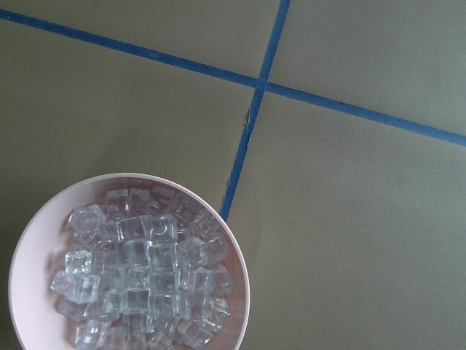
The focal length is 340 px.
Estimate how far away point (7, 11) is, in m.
0.37
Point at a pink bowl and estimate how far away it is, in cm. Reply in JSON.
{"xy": [42, 329], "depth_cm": 30.2}
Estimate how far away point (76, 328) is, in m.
0.33
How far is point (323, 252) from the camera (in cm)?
36.7
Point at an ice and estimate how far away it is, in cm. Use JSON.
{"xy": [78, 262], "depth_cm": 31.4}
